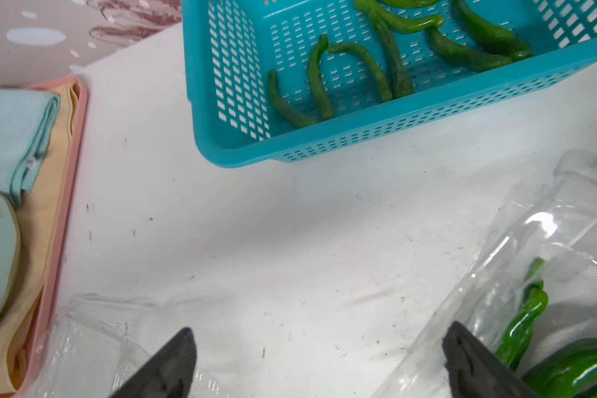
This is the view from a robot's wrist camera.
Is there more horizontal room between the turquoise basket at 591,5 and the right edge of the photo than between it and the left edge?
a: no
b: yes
a
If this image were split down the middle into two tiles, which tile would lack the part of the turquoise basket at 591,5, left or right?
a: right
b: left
b
